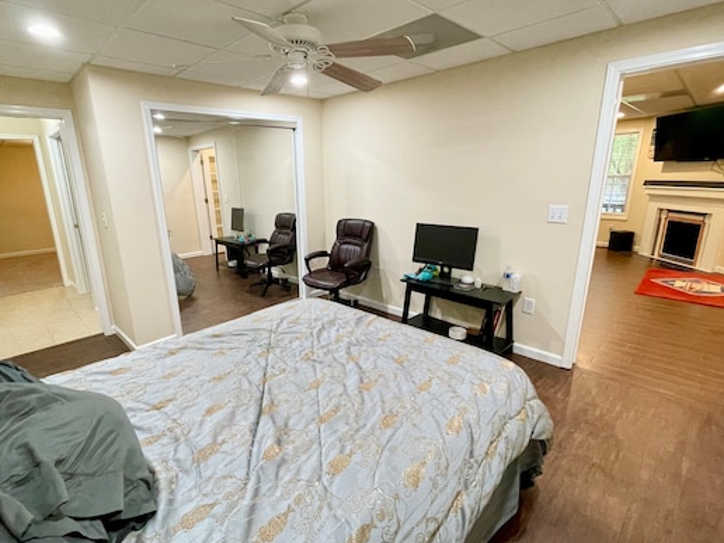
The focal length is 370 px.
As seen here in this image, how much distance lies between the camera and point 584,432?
2335mm

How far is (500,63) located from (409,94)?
32.3 inches

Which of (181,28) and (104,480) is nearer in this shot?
(104,480)

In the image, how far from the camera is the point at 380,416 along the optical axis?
1.39 m

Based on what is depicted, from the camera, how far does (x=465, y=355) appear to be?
6.01 ft

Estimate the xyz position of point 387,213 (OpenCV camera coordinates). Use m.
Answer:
(0.24, -0.61, 3.87)

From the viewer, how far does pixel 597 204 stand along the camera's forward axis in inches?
106

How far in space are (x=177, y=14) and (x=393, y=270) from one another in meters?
2.84

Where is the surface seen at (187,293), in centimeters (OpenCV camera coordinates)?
(-218, 28, 432)

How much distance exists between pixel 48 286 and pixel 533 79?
638cm

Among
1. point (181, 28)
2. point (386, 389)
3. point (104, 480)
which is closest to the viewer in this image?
point (104, 480)

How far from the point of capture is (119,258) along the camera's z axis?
287cm

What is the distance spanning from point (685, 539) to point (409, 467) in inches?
56.0

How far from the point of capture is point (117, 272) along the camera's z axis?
3.05m

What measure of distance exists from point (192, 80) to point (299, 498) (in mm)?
3333

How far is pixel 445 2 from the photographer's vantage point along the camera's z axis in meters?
1.90

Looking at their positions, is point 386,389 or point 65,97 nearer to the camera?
point 386,389

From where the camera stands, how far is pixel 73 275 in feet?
15.7

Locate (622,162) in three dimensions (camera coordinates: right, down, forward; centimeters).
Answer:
(469, -201, 717)

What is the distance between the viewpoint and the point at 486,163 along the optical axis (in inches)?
123

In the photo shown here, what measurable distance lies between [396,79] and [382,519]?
3.41m

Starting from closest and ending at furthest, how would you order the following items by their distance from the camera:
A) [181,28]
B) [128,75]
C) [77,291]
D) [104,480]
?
[104,480] < [181,28] < [128,75] < [77,291]

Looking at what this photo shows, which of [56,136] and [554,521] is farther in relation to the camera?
[56,136]
